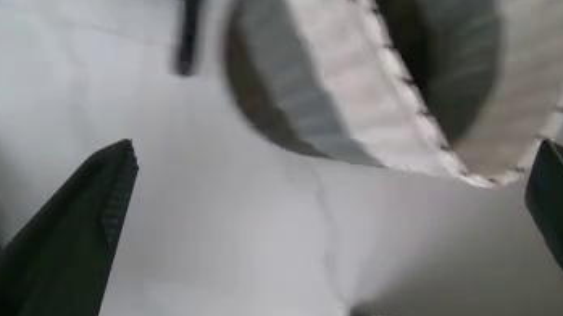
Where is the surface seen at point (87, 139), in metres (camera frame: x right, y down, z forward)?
(-0.291, -0.028, 0.794)

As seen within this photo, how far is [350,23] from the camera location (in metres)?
0.498

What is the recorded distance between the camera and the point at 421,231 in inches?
39.36

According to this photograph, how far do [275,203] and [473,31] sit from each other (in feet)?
1.365

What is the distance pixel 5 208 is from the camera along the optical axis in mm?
746

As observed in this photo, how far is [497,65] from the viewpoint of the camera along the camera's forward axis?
692 millimetres

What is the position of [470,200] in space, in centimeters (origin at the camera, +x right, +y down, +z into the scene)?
(38.8, 8.7, 105.2)

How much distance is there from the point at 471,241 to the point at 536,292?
0.208 m

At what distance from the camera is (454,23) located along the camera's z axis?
785 mm

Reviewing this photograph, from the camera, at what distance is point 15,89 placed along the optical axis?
76.4cm

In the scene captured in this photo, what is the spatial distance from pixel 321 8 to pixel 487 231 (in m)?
0.725

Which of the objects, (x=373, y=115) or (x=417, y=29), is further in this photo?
(x=417, y=29)

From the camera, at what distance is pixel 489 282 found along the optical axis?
104.9 cm

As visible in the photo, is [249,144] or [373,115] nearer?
[373,115]

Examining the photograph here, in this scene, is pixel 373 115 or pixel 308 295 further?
pixel 308 295

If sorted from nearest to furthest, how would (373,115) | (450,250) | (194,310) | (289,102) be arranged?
(373,115)
(289,102)
(194,310)
(450,250)

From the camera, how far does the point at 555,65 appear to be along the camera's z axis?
593 millimetres

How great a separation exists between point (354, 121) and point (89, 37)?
46.5 centimetres

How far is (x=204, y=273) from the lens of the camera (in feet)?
2.738

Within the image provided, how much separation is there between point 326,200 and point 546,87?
43.8cm

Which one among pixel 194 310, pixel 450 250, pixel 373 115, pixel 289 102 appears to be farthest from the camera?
pixel 450 250

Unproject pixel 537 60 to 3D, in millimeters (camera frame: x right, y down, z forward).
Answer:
(313, -119, 623)

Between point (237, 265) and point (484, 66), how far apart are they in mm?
486
